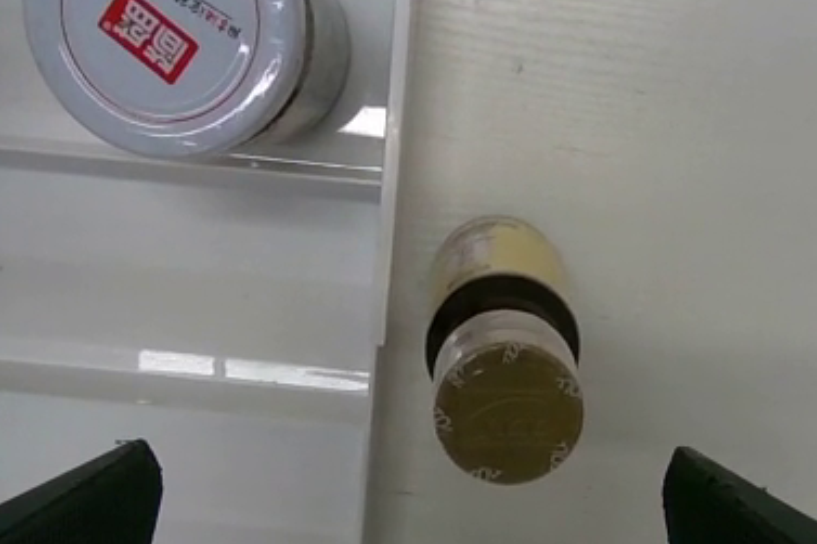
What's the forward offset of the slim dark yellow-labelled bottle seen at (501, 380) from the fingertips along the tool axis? 19 millimeters
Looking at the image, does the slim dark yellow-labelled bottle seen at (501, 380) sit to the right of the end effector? Yes
